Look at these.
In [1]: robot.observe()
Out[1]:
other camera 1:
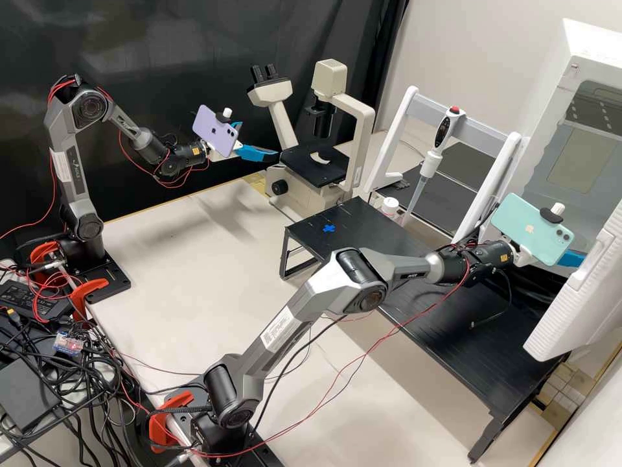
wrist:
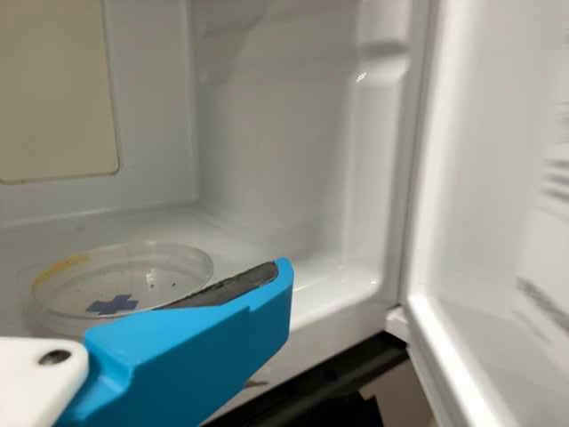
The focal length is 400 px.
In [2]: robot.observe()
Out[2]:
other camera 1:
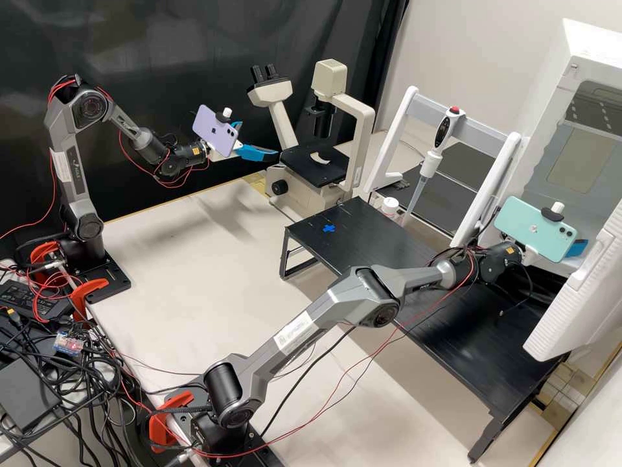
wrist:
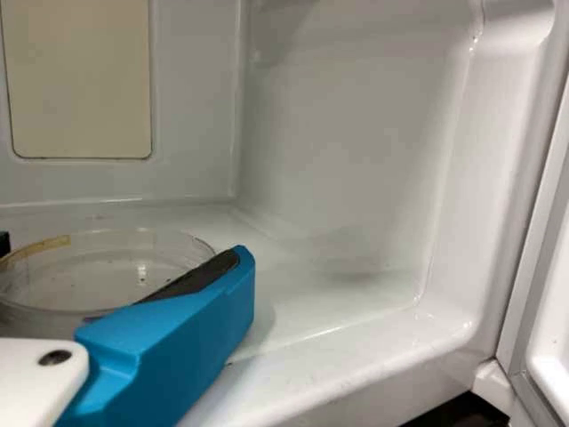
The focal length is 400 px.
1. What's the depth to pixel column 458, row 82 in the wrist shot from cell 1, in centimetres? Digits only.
17.8
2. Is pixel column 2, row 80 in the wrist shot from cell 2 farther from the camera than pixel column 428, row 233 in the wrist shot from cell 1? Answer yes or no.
yes
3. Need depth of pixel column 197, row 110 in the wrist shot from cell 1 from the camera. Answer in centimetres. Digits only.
37.8
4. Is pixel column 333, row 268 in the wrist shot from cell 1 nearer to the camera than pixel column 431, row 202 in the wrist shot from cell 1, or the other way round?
pixel column 431, row 202 in the wrist shot from cell 1
